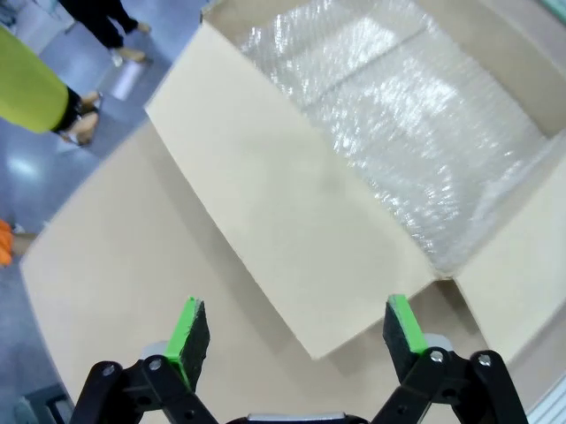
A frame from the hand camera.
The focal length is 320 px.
### what is distance of the spot at pixel column 214, row 129 to the camera
Give it in millimetres. Roughly is fine. Number only.
303

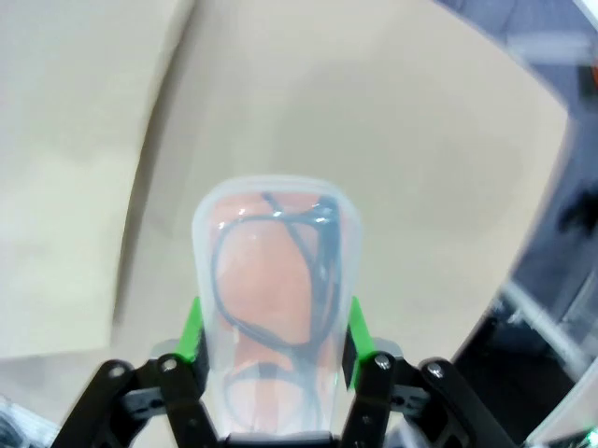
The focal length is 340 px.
### what is distance of the spot at pixel column 312, row 153 to the camera
Give it in millimetres. Roughly is fine. Number only.
240

